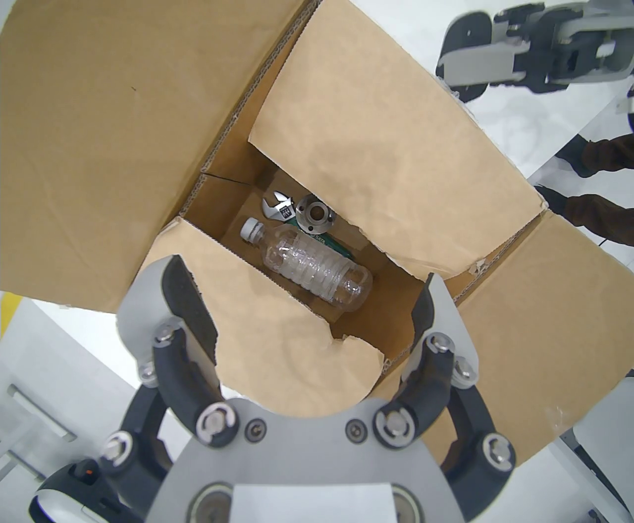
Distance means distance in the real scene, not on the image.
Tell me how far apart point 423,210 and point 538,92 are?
11.1cm

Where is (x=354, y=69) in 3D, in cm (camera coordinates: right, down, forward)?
(3.3, -13.6, 15.9)

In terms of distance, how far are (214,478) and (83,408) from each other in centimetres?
181.8

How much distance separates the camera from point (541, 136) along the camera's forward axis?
301 millimetres

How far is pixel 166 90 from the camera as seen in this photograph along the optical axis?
141 millimetres

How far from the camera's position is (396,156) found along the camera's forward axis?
6.80 inches

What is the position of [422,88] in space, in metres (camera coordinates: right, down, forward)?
(0.078, -0.119, 0.154)

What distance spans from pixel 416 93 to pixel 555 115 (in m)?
0.317

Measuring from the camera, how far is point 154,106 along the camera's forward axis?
0.143 metres

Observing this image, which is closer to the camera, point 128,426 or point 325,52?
point 128,426

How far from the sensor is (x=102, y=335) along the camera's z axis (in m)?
0.406

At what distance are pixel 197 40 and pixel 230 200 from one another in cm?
15.7

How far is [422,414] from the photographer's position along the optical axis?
0.063 meters

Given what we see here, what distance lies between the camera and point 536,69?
0.440 ft

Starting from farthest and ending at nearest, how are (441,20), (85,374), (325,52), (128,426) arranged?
(85,374), (441,20), (325,52), (128,426)

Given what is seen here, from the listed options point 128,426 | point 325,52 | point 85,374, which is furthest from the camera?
point 85,374

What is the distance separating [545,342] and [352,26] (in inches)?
10.66

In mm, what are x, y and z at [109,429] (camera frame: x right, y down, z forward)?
(-1094, 910, 1209)

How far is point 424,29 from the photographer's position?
284 mm

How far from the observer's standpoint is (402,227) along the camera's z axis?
19.2 centimetres

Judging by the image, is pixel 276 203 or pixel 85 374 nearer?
pixel 276 203

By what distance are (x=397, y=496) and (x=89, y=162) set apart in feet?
0.726

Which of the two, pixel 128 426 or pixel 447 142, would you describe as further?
pixel 447 142
